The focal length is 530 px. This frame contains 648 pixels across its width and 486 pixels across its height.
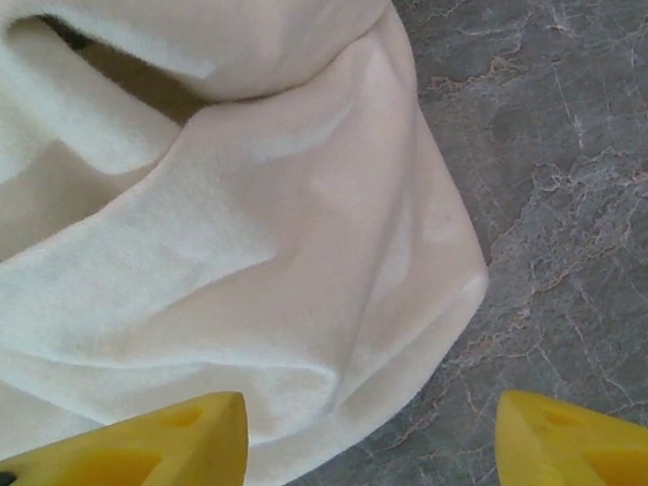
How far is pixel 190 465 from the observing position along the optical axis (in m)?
0.070

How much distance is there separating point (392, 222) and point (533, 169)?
0.213ft

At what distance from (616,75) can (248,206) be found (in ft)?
0.483

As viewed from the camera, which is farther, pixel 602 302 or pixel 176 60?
pixel 602 302

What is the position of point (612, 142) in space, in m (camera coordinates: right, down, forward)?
(0.105, -0.036, 0.182)

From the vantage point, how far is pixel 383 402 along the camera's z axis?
177 millimetres

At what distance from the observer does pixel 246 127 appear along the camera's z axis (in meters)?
0.123

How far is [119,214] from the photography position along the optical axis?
114mm

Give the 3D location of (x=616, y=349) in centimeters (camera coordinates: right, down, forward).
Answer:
(10.4, 3.8, 18.0)

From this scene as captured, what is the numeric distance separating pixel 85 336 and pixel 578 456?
0.113 meters

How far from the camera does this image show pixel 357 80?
0.145 meters

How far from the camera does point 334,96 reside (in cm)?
14.0

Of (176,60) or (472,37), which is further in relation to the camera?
(472,37)

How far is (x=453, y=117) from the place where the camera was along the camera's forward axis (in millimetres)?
186

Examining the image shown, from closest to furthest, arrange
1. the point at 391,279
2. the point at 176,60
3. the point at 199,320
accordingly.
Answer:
1. the point at 176,60
2. the point at 199,320
3. the point at 391,279

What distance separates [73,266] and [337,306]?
0.064 m

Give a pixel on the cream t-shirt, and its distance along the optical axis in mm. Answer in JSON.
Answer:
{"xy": [203, 236], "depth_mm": 123}

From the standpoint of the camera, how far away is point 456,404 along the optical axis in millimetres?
183
